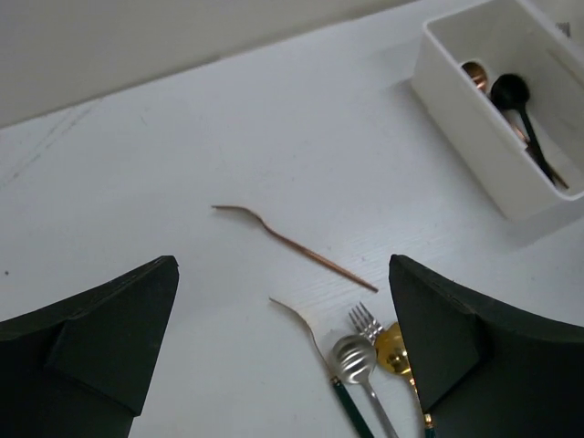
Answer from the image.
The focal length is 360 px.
From where the picture was taken, point (260, 212) is about 43.8 centimetres away.
The estimated depth of point (254, 137) from the camera is 47.9 centimetres.
The camera sees point (130, 338) at a depth of 10.7 centimetres.
Between point (305, 217) and point (543, 183), the one closer to the camera is point (543, 183).
Along the camera's viewing axis, point (364, 323) is 38.6 centimetres out.
A string stretched from point (364, 323) to point (254, 137) would measure 27.5 centimetres.
Seen from the camera, point (286, 153) lies at a depth of 46.9 centimetres.
A straight line from point (130, 338) to point (305, 217) would be 33.6 centimetres long.
